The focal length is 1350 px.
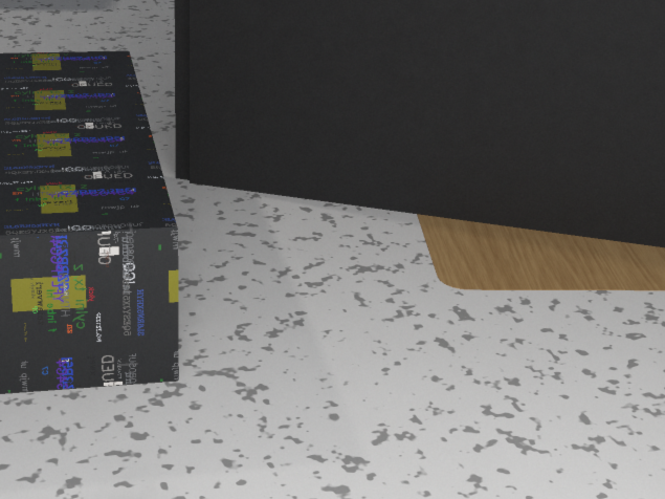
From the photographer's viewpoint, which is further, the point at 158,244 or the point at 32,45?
the point at 32,45

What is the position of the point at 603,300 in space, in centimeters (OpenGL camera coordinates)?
(11.4, -2.1, -56.7)

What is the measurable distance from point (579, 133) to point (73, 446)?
27.5 centimetres

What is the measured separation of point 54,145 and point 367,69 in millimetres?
156

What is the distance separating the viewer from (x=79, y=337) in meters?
0.476

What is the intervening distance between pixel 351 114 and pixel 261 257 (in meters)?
0.085

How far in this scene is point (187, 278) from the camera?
22.38 inches

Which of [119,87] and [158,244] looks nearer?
[158,244]

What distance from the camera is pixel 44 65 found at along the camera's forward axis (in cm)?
62.0

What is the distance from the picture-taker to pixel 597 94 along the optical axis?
59.6 cm

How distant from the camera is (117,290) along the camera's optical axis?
0.471m

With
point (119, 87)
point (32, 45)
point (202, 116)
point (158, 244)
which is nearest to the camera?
point (158, 244)

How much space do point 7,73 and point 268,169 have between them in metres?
0.128

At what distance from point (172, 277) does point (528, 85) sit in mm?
209

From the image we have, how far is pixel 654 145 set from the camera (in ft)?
1.965

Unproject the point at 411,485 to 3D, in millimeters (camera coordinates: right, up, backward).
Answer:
(26, -77, -440)

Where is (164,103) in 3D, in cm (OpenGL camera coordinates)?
(-9.5, 8.3, -76.5)

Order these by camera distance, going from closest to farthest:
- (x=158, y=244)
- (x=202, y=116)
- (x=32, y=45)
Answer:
(x=158, y=244), (x=202, y=116), (x=32, y=45)

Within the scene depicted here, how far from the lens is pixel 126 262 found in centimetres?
46.7

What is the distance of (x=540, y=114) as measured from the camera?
0.605 metres

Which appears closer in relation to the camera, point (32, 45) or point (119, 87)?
point (119, 87)

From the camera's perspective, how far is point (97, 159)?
0.519 m
